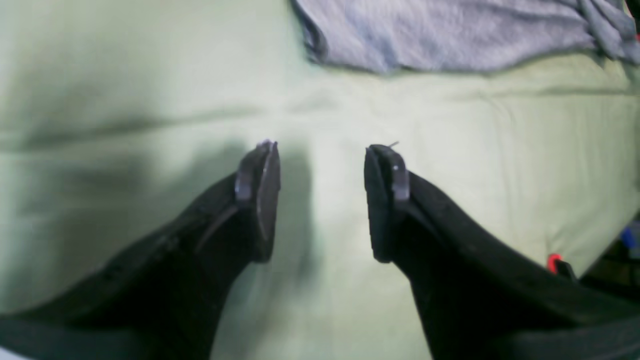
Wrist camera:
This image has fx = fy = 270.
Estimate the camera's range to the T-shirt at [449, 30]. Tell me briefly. Estimated at 20.1 centimeters.
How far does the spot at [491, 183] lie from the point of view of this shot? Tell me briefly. Depth: 22.2 centimeters.
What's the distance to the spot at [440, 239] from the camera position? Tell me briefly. That's 6.7 centimeters.
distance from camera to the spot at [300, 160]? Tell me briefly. 14.8 centimeters from the camera.
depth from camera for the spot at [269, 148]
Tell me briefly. Around 9.7 centimeters.
